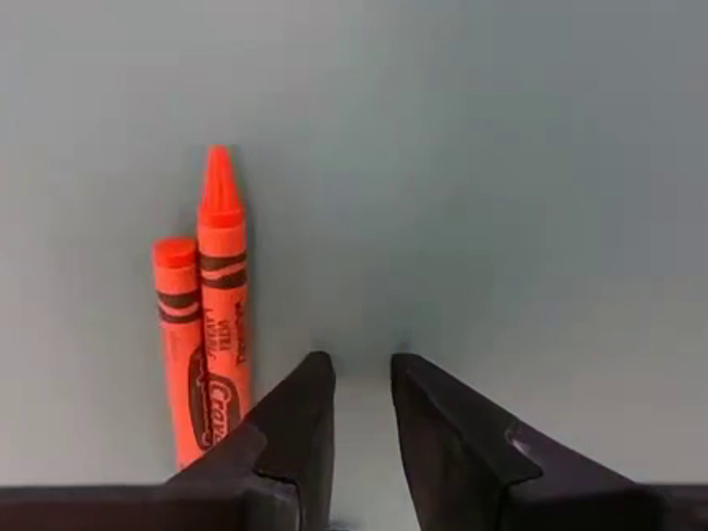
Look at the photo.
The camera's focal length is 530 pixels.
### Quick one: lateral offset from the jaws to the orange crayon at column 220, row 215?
Left 2.7 cm.

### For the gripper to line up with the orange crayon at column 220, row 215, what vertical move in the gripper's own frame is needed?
Up 3.5 cm.

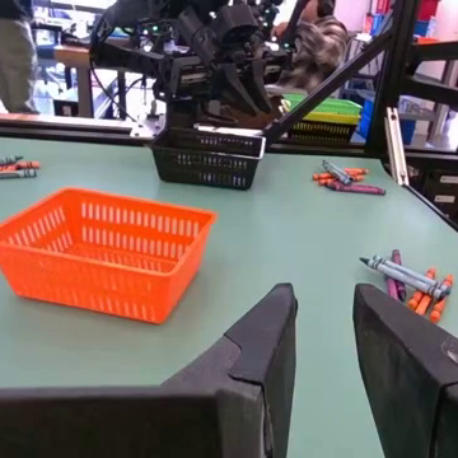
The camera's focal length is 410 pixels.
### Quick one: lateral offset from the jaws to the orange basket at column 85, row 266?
Left 15.3 cm.

